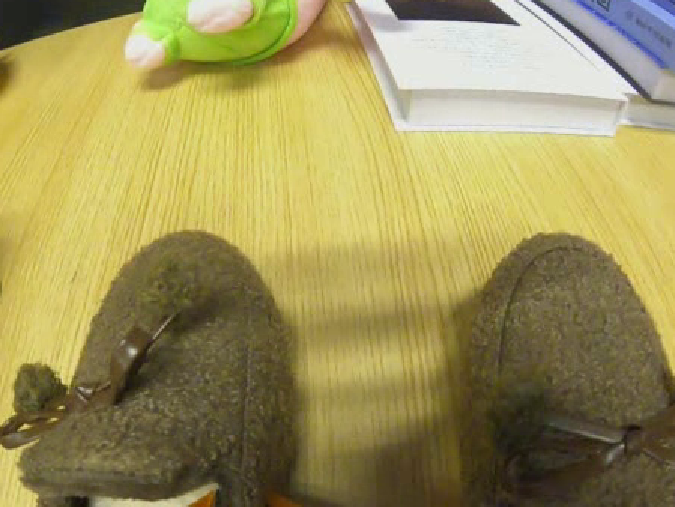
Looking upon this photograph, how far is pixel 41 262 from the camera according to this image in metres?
0.253

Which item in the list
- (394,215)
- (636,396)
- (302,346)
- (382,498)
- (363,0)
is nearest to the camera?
(636,396)

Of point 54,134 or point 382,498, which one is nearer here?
point 382,498

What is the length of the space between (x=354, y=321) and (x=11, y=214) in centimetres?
24.7

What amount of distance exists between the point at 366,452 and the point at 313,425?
0.025 meters

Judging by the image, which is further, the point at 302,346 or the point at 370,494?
the point at 302,346

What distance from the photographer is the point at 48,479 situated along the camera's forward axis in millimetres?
102

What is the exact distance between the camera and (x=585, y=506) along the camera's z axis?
109 mm

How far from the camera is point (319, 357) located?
0.685ft

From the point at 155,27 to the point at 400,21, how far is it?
0.627 ft

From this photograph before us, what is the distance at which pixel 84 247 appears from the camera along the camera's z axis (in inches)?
10.21

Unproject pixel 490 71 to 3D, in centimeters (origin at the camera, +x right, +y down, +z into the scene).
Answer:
(10.7, -14.0, 30.1)

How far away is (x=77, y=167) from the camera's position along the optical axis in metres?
0.311

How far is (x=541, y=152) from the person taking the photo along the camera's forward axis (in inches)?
11.69

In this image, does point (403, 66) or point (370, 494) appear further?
point (403, 66)

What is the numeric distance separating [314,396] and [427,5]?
1.273 feet

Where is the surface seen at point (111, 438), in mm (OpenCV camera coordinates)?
(-58, 55, 111)

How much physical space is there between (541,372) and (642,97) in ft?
0.927

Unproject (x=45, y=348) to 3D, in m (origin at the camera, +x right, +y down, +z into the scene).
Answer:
(-0.147, 0.054, 0.214)

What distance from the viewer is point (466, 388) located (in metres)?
0.195

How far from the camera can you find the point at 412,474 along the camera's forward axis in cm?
17.2

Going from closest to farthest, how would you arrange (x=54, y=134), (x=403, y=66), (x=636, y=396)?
(x=636, y=396)
(x=403, y=66)
(x=54, y=134)

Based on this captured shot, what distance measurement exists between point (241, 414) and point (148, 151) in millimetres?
247
